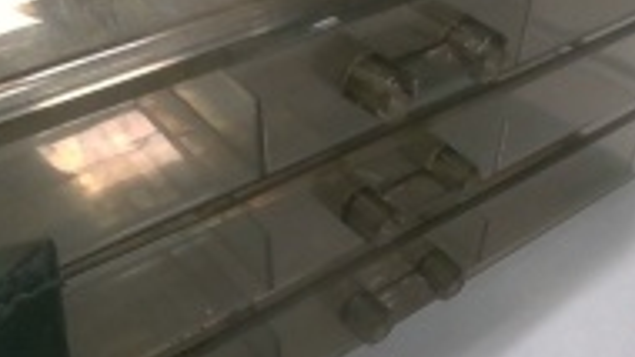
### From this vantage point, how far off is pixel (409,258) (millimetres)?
Approximately 187 mm.

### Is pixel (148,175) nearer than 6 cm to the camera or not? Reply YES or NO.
NO

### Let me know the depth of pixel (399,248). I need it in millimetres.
181 mm or so.

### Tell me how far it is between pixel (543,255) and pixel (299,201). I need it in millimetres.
Best guess: 106 mm.

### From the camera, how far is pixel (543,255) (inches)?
I'd say 8.8 in.

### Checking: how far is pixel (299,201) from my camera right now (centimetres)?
It's about 15.0 cm away.

